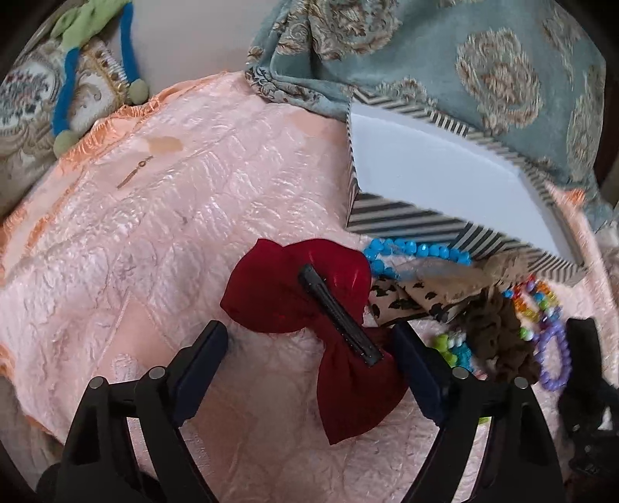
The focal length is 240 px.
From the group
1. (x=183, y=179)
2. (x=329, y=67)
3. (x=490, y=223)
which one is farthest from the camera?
(x=329, y=67)

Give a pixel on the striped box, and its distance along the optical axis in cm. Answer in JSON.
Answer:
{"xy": [406, 220], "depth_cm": 13.8}

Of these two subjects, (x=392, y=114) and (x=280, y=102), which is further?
(x=280, y=102)

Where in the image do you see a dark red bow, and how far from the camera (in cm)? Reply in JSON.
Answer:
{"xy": [286, 293], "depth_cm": 10.6}

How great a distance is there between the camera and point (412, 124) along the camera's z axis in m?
0.271

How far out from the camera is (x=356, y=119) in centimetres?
26.6

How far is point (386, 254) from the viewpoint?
0.487ft

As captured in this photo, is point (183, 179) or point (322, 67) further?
point (322, 67)

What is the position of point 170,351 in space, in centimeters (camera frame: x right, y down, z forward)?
(-7.0, 4.6, 9.9)

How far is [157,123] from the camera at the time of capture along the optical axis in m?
0.244

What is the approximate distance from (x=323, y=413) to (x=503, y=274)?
13.9 cm

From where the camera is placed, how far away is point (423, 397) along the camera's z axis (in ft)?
0.212

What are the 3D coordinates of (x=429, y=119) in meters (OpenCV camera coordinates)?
(0.168, -0.197, 0.261)

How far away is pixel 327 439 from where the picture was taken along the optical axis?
0.085 metres

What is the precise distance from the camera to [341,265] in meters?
0.112

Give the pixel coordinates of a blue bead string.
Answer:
(409,252)

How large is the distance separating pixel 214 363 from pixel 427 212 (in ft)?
0.457

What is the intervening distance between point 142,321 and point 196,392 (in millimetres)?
62

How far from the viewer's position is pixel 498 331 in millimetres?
99

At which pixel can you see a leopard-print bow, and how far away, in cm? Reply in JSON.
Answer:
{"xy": [425, 293], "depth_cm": 10.1}

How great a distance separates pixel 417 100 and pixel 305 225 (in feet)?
1.111
